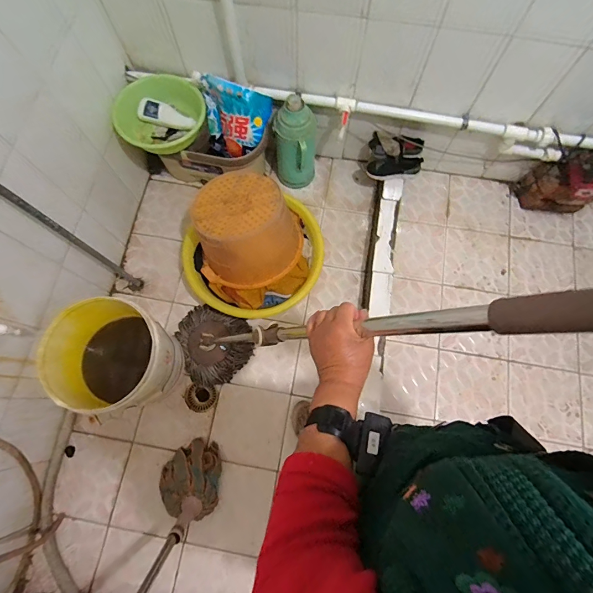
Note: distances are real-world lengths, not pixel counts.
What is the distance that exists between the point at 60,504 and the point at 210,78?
141.7 cm

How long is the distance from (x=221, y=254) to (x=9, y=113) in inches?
23.08

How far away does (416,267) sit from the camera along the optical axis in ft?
4.468

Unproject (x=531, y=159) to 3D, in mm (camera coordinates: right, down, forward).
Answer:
(835, -486, 1271)

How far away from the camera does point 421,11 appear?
0.931 metres

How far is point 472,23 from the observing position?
946 millimetres

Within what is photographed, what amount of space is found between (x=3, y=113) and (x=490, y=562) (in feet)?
3.732

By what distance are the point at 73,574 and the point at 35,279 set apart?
880mm

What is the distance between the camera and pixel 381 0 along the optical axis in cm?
92.3

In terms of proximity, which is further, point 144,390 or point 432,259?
point 432,259

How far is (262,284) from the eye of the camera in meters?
1.159

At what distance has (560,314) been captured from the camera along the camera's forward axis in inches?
10.39

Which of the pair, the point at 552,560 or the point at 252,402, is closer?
the point at 552,560

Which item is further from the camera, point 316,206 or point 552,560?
point 316,206

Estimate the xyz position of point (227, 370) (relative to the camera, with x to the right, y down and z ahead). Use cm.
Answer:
(-24.4, 25.9, 125.7)

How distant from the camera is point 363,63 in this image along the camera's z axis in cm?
109.2

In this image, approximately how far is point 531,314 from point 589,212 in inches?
60.42

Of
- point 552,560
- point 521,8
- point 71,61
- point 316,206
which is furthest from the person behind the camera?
point 316,206

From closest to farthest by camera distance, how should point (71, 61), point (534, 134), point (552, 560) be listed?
point (552, 560), point (71, 61), point (534, 134)

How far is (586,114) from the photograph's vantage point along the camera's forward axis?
1.102 m

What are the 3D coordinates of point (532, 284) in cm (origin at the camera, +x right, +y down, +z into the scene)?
(89.4, -4.5, 135.8)

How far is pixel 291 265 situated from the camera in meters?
1.187

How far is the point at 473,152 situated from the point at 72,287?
1.472 meters
